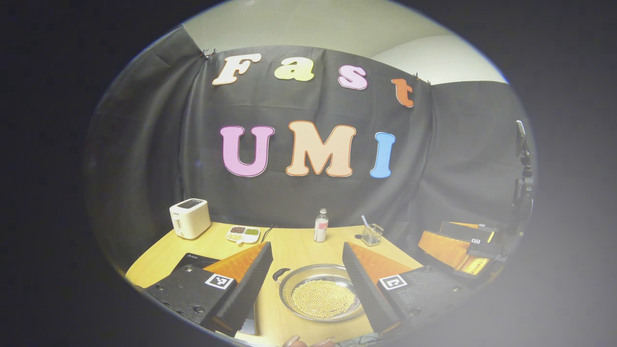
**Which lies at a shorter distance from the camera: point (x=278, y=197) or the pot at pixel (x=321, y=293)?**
The pot at pixel (x=321, y=293) is closest.

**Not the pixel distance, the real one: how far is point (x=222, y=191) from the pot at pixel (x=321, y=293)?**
Around 734 mm.

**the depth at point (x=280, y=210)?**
Its depth is about 795 mm.

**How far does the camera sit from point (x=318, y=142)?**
It's roughly 743 mm from the lens.

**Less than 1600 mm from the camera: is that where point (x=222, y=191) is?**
yes

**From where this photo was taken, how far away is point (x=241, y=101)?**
664 mm from the camera.

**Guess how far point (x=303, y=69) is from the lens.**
651 mm from the camera.

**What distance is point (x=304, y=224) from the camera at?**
It's about 820 mm away.

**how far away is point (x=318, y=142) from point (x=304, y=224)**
roughly 504 mm

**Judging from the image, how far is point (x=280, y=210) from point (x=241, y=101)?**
Best guess: 697 mm.

